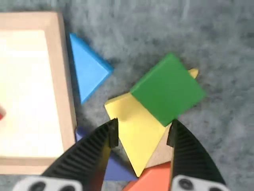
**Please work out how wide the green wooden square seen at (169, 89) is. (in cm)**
Approximately 3.4 centimeters.

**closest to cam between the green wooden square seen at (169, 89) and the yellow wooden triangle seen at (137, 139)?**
The green wooden square.

